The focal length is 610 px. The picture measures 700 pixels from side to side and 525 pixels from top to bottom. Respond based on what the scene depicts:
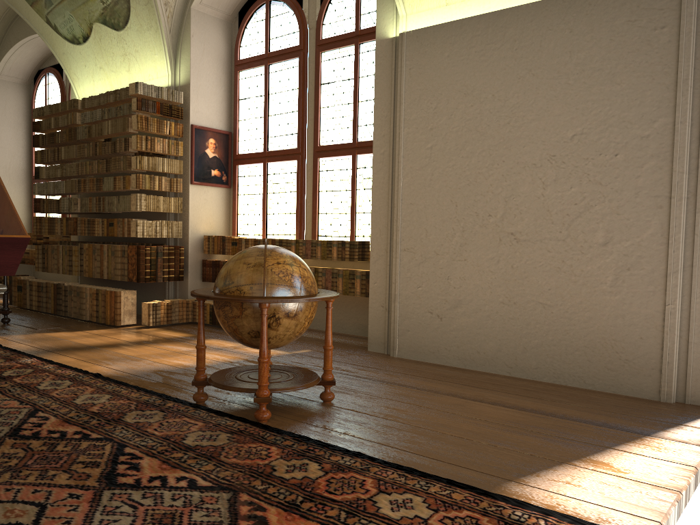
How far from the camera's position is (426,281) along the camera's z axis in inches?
287

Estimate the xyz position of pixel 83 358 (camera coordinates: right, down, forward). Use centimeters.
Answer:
(-310, 98, 705)

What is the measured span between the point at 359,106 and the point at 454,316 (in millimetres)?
3767

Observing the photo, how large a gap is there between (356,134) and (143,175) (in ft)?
11.3

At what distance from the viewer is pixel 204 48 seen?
1032 cm

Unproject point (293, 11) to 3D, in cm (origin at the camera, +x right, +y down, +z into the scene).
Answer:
(-91, -423, 976)

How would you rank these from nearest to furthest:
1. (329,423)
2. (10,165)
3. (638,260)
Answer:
1. (329,423)
2. (638,260)
3. (10,165)

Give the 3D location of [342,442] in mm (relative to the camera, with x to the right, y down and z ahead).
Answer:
(-56, 1202, 4336)

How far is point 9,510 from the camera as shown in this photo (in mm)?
3091

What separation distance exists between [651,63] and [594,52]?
0.56 metres

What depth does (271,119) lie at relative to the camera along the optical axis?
1023 cm

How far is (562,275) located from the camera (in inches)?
246

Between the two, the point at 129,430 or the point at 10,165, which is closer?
the point at 129,430

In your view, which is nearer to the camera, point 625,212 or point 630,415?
point 630,415

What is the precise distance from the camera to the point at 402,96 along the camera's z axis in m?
7.39

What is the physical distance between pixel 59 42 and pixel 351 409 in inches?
407

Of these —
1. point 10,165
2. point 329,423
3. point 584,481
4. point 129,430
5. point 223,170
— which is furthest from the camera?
point 10,165

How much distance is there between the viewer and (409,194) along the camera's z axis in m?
7.38

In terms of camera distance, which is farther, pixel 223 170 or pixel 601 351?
pixel 223 170

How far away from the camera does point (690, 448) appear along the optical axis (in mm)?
4394

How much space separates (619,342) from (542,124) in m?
2.36

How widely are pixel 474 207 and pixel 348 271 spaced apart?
226cm

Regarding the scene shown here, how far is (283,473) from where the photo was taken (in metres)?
3.68
